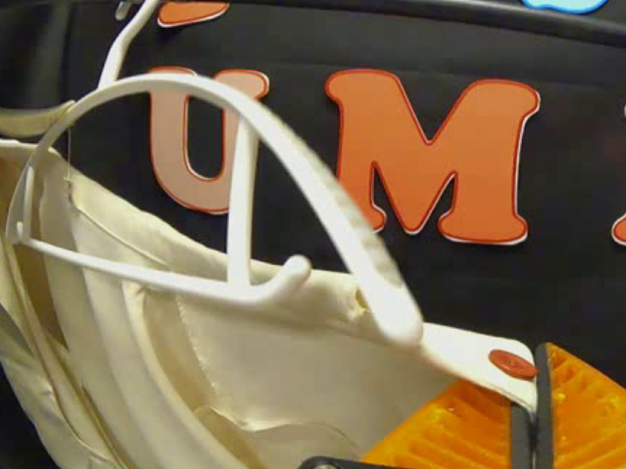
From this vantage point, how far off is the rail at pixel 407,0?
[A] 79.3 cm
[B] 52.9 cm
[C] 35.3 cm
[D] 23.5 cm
D
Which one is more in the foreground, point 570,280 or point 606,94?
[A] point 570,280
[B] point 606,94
B
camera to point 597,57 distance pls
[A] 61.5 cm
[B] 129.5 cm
A
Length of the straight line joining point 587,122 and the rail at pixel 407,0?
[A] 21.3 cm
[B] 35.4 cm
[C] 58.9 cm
C
